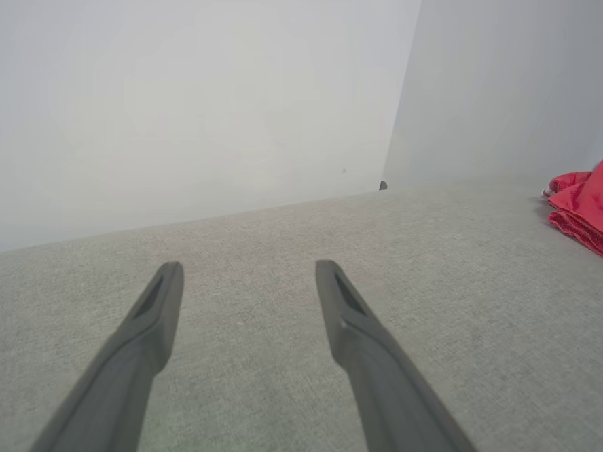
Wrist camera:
[INFO] closest to lens, the spot at pixel (423,355) or the spot at pixel (285,160): The spot at pixel (423,355).
[INFO] plain white wall position in the image: (91,116)
[INFO] the spot at pixel (81,37) z distance from camera: 37.2 cm.
